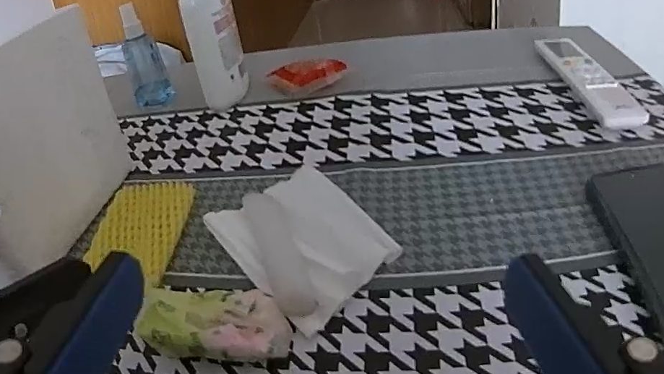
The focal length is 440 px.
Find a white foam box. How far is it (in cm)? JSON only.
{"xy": [11, 129], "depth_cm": 24.6}
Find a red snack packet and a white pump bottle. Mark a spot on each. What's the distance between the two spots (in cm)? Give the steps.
Red snack packet: at (308, 74), depth ≈ 45.2 cm
White pump bottle: at (210, 27), depth ≈ 42.2 cm
Offset in the image plane ≈ 10.7 cm
Depth offset = 45.2 - 42.2 = 3.0 cm
Straight-line distance = √(offset in the image plane² + depth offset²) = √(10.7² + 3.0²) = 11.1 cm
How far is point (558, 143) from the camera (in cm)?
31.9
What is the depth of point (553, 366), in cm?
7.5
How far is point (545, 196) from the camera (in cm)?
27.1
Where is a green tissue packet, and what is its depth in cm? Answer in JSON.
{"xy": [214, 323], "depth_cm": 20.0}
